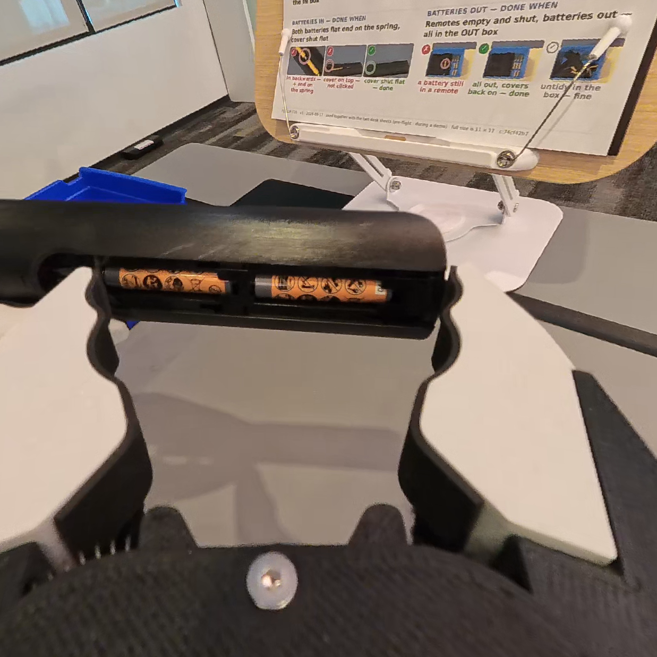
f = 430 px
> Is the camera more than 50 cm away from the spot at pixel (418, 67)?
no
> Is the camera more than 20 cm away from the remote at (177, 233)?
no
> Is the camera more than 8 cm away from the spot at pixel (203, 298)?
yes
> Is the camera more than 85 cm away from the spot at pixel (491, 184)?
yes
> Is the camera more than 50 cm away from the spot at pixel (621, 342)?
no
> Is the camera more than 20 cm away from the spot at pixel (252, 437)?
yes
